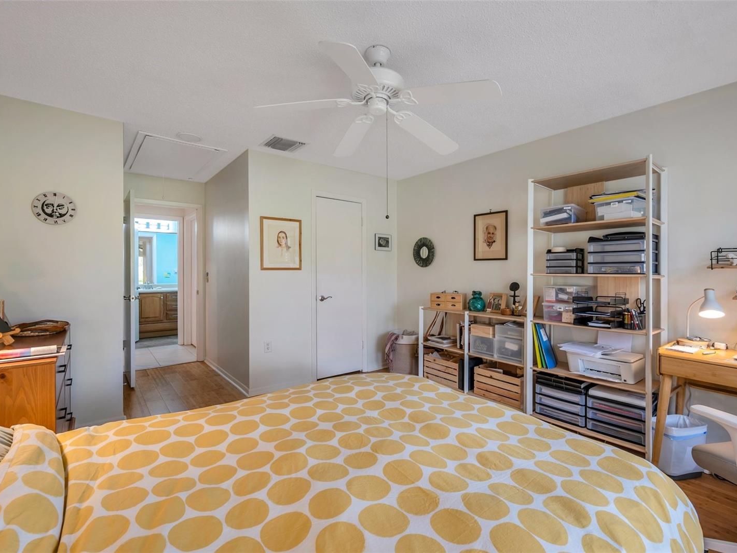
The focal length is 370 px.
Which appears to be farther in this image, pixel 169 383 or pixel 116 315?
pixel 169 383

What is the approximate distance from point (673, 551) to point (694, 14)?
2143 millimetres

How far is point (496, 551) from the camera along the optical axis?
85 centimetres

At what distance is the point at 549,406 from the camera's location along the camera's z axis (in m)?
2.79

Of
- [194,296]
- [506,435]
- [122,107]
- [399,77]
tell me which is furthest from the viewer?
[194,296]

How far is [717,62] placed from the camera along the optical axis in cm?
195

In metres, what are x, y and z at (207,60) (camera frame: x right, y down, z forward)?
(-0.88, -1.19, 2.07)

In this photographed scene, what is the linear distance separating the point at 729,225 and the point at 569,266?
37.2 inches

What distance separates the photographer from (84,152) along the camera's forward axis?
2821 millimetres

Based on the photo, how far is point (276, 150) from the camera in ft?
11.7

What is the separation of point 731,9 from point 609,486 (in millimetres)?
2092

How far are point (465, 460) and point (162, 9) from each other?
226cm

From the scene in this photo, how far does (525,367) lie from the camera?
2921 millimetres

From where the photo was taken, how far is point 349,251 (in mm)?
4254

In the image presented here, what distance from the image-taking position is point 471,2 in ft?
5.19

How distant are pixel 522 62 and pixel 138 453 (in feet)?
8.33

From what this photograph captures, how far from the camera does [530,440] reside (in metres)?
1.37

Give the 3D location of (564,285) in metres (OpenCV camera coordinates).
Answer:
(1.67, 0.07, 3.03)

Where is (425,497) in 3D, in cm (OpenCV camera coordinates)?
(17, 63, 104)

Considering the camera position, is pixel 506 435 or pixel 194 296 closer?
pixel 506 435

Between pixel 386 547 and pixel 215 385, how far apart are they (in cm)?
359

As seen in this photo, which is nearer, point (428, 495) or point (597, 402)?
point (428, 495)

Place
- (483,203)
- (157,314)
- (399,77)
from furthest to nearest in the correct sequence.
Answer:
(157,314)
(483,203)
(399,77)
